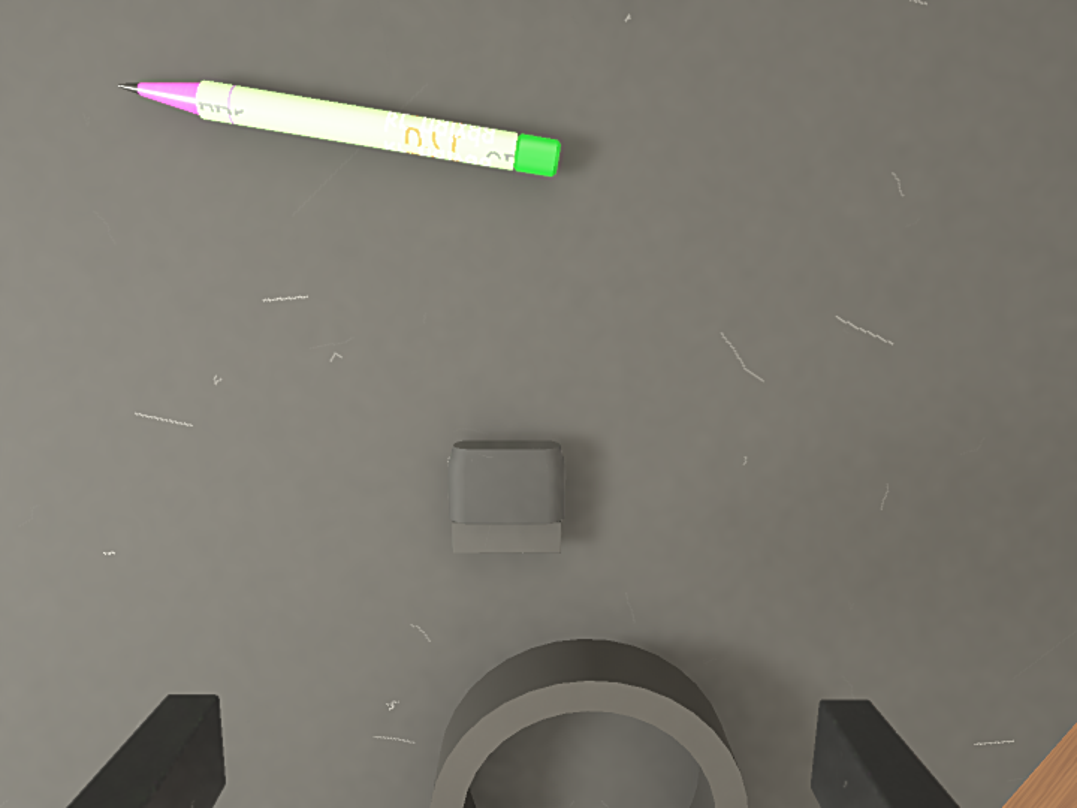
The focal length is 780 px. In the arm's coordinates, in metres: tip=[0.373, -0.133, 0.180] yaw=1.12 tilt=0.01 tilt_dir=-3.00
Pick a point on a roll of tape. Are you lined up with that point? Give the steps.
Roll of tape: at (579, 689)
Spot straight below the gripper: (525, 542)
Error right in the picture ≈ 0.017 m
Error up in the picture ≈ -0.034 m
Picture right, in the arm's axes = (cos(yaw), sin(yaw)) = (cos(1.12), sin(1.12)) = (0.436, 0.900)
Picture up, in the arm's axes = (-sin(yaw), cos(yaw)) = (-0.900, 0.436)
Move = error right * picture right + error up * picture up = 0.017 * (0.436, 0.900) + (-0.034) * (-0.900, 0.436) = (0.038, 0.000) m
Goal = tip + move = (0.373, -0.133) + (0.038, 0.000) = (0.411, -0.133) m
Distance to move = sqrt(0.038^2 + 0.000^2) = 0.038 m
Lined up (within 0.02 m)? 0.038 >= 0.02, so no
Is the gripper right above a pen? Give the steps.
Pen: at (359, 124)
Spot straight below the gripper: (525, 542)
Error right in the picture ≈ -0.045 m
Error up in the picture ≈ 0.120 m
Picture right, in the arm's axes = (cos(yaw), sin(yaw)) = (cos(1.12), sin(1.12)) = (0.436, 0.900)
Picture up, in the arm's axes = (-sin(yaw), cos(yaw)) = (-0.900, 0.436)
Move = error right * picture right + error up * picture up = -0.045 * (0.436, 0.900) + 0.120 * (-0.900, 0.436) = (-0.128, 0.012) m
Goal = tip + move = (0.373, -0.133) + (-0.128, 0.012) = (0.245, -0.121) m
Distance to move = sqrt((-0.128)^2 + 0.012^2) = 0.129 m
Lined up (within 0.02 m)? 0.129 >= 0.02, so no
